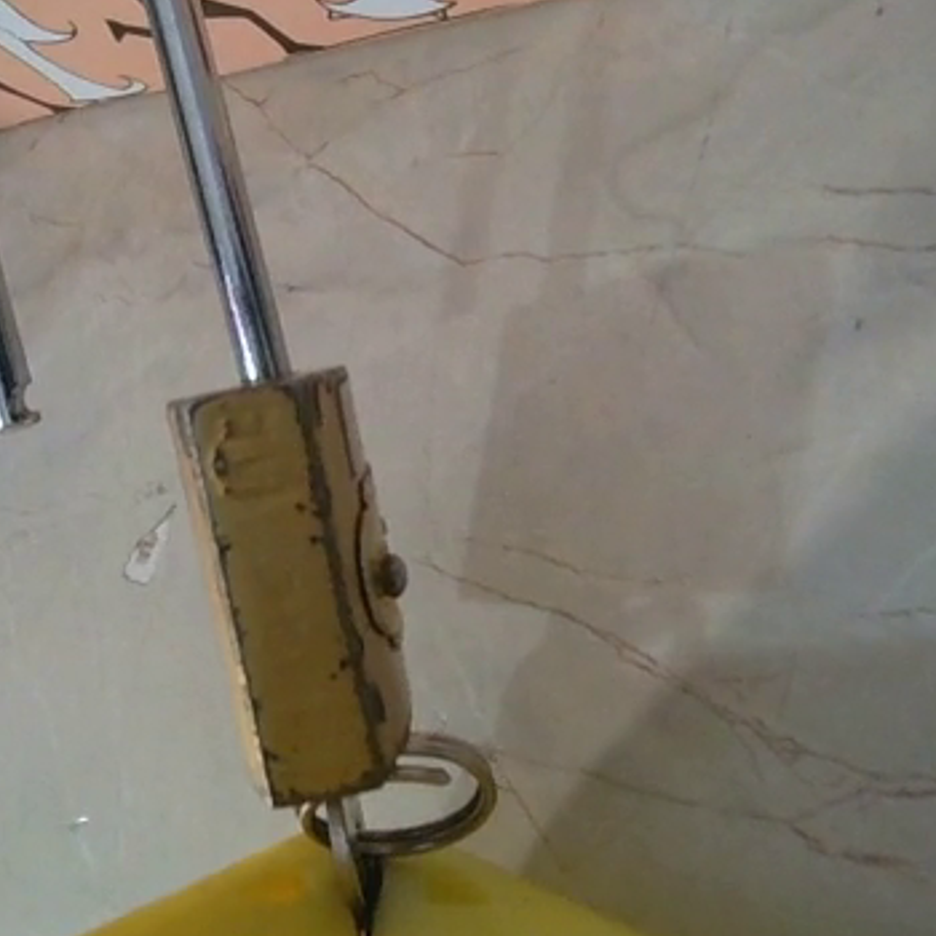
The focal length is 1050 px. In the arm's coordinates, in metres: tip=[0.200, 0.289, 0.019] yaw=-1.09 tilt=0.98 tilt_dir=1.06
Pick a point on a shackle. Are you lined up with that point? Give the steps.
Shackle: at (204, 145)
Going straight down, the gripper lands at: (419, 885)
Offset right in the picture ≈ 0.014 m, after correcting for the viewing angle (in raw pixels, the point is left of the landing spot)
Offset up in the picture ≈ 0.051 m
Picture right, in the arm's axes = (cos(yaw), sin(yaw)) = (cos(-1.09), sin(-1.09)) = (0.462, -0.887)
Picture up, in the arm's axes = (-sin(yaw), cos(yaw)) = (0.887, 0.462)
Move = offset right × picture right + offset up × picture up = 0.014 × (0.462, -0.887) + 0.051 × (0.887, 0.462) = (0.052, 0.011) m
Target = tip + move = (0.200, 0.289) + (0.052, 0.011) = (0.252, 0.300) m
Length of the move = √(0.052² + 0.011²) = 0.053 m
Lined up (within 0.02 m)? 0.053 ≥ 0.02, so no
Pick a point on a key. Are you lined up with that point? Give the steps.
Key: at (351, 851)
Going straight down, the gripper lands at: (419, 885)
Offset right in the picture ≈ 0.009 m, after correcting for the viewing angle (in raw pixels, the point is left of the landing spot)
Offset up in the picture ≈ 0.003 m
Picture right, in the arm's axes = (cos(yaw), sin(yaw)) = (cos(-1.09), sin(-1.09)) = (0.462, -0.887)
Picture up, in the arm's axes = (-sin(yaw), cos(yaw)) = (0.887, 0.462)
Move = offset right × picture right + offset up × picture up = 0.009 × (0.462, -0.887) + 0.003 × (0.887, 0.462) = (0.007, -0.007) m
Target = tip + move = (0.200, 0.289) + (0.007, -0.007) = (0.207, 0.282) m
Length of the move = √(0.007² + (-0.007)²) = 0.010 m
Lined up (within 0.02 m)? 0.010 < 0.02, so yes
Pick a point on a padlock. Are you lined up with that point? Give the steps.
Padlock: at (298, 595)
Going straight down, the gripper lands at: (419, 885)
Offset right in the picture ≈ 0.020 m, after correcting for the viewing angle (in raw pixels, the point is left of the landing spot)
Offset up in the picture ≈ 0.019 m
Picture right, in the arm's axes = (cos(yaw), sin(yaw)) = (cos(-1.09), sin(-1.09)) = (0.462, -0.887)
Picture up, in the arm's axes = (-sin(yaw), cos(yaw)) = (0.887, 0.462)
Move = offset right × picture right + offset up × picture up = 0.020 × (0.462, -0.887) + 0.019 × (0.887, 0.462) = (0.026, -0.009) m
Target = tip + move = (0.200, 0.289) + (0.026, -0.009) = (0.226, 0.280) m
Length of the move = √(0.026² + (-0.009)²) = 0.028 m
Lined up (within 0.02 m)? 0.028 ≥ 0.02, so no
